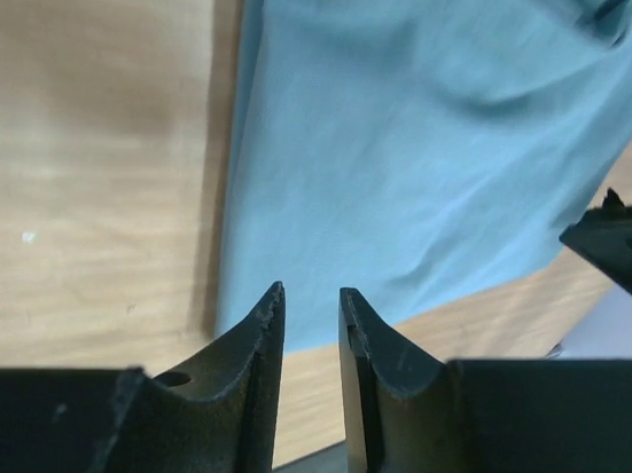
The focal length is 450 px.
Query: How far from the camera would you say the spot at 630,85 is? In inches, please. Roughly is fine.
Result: 10 inches
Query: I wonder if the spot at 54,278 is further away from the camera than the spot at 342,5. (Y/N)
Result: Y
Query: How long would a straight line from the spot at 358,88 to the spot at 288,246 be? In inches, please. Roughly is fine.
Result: 3 inches
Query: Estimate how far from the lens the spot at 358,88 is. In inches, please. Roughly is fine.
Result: 6 inches
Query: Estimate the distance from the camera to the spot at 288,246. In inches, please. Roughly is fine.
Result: 8 inches
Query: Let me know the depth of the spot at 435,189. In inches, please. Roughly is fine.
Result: 8 inches
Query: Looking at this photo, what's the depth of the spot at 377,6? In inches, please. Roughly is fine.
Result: 6 inches
